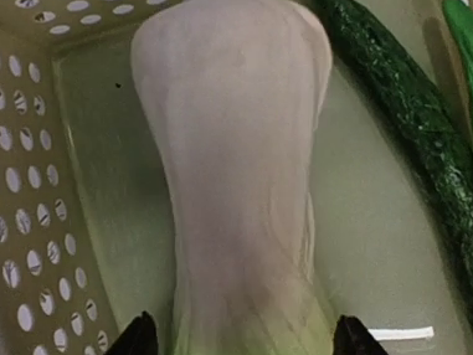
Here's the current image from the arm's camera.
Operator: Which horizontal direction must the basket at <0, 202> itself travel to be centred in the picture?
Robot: Right.
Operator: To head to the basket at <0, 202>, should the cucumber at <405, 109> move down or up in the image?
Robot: Down.
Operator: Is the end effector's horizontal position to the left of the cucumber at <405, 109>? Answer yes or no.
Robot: Yes.
